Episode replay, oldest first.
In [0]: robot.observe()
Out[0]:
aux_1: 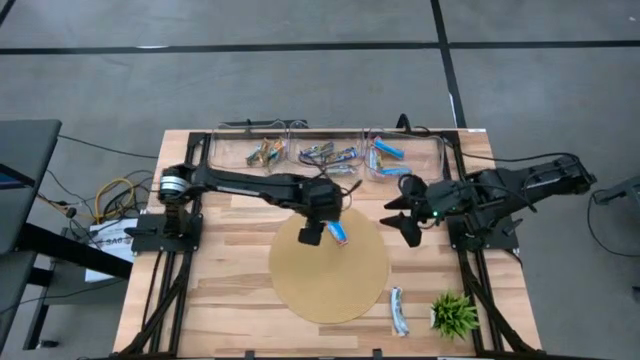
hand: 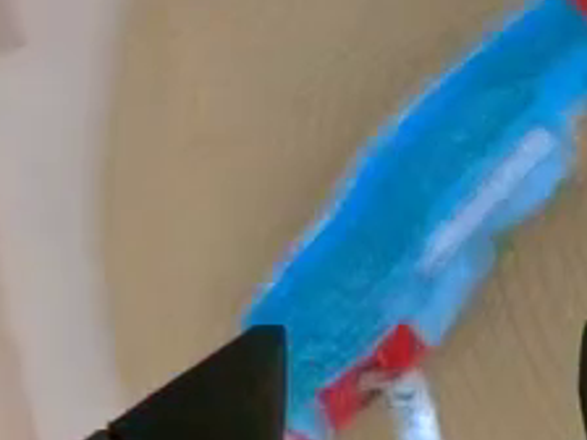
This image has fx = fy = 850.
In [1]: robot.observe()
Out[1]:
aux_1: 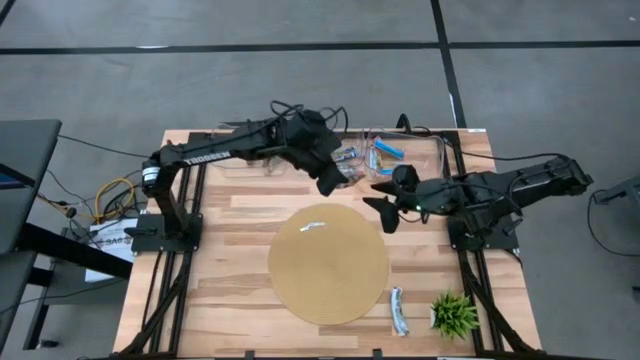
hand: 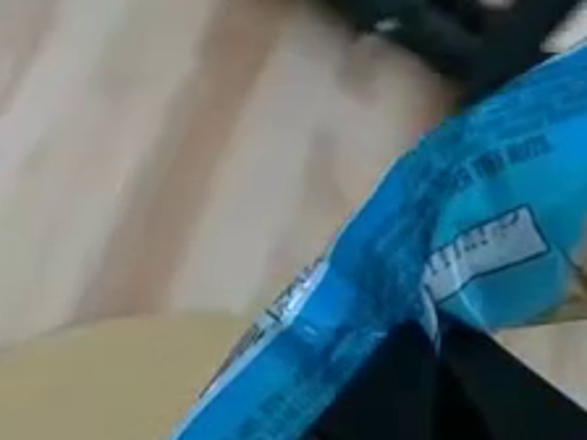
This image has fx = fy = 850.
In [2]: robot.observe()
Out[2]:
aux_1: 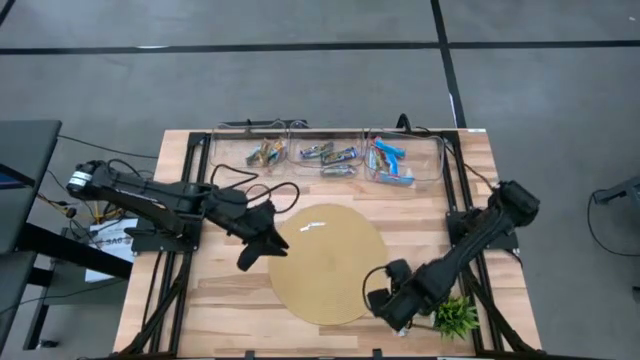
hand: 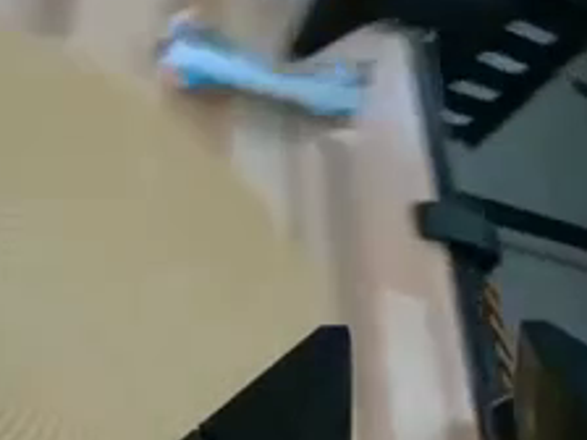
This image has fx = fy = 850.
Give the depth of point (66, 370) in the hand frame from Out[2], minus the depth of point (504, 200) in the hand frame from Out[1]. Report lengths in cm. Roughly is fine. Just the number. 26
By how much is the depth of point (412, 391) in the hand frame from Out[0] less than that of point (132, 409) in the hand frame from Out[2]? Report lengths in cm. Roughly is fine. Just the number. 16
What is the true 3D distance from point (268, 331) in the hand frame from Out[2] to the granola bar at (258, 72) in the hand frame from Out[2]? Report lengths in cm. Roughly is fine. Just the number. 15
